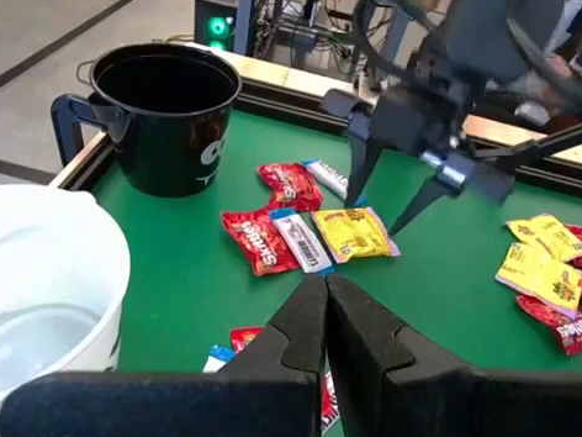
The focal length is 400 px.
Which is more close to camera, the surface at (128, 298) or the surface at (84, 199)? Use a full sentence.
Between the surface at (128, 298) and the surface at (84, 199), the one that comes first in depth is the surface at (84, 199).
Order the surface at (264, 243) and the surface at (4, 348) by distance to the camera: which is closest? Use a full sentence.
Of the surface at (264, 243) and the surface at (4, 348), nearest the camera position is the surface at (4, 348).
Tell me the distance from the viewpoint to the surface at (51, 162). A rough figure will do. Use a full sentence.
Relative to the camera, the surface at (51, 162) sits at a depth of 165 centimetres.
